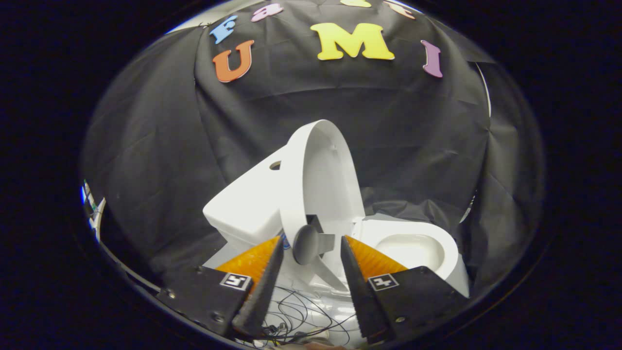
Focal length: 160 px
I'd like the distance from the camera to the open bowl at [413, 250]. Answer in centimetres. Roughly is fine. I'd say 46 centimetres.
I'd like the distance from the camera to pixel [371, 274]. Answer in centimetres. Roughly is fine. I'd say 8 centimetres.
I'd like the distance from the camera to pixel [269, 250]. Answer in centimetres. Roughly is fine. I'd say 12 centimetres.
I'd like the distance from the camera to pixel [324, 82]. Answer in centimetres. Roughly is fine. I'd say 69 centimetres.
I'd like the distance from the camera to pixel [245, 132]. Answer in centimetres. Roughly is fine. I'd say 92 centimetres.
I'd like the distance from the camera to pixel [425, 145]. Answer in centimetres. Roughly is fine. I'd say 81 centimetres.
